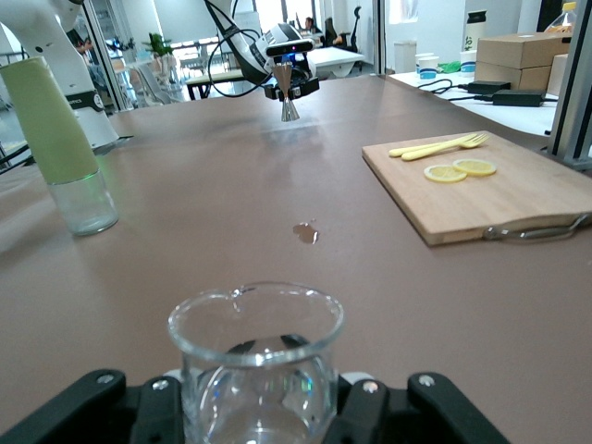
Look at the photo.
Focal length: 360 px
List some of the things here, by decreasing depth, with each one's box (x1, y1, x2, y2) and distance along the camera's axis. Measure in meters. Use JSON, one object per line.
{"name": "white paper cup", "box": [460, 50, 476, 77], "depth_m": 1.328}
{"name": "white paper cup", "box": [418, 56, 439, 80], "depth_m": 1.299}
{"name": "black power adapter", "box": [460, 80, 511, 94], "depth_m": 1.028}
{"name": "cardboard box", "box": [475, 62, 551, 90], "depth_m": 0.950}
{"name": "cardboard box", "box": [476, 32, 572, 69], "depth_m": 0.918}
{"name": "cardboard box", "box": [547, 55, 568, 96], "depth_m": 0.901}
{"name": "black power adapter", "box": [492, 90, 546, 107], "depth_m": 0.857}
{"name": "yellow fork", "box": [401, 134, 489, 161], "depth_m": 0.610}
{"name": "lemon slice", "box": [453, 159, 497, 177], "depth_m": 0.508}
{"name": "lemon slice", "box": [424, 165, 467, 183], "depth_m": 0.506}
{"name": "wooden cutting board", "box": [363, 131, 592, 245], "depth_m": 0.441}

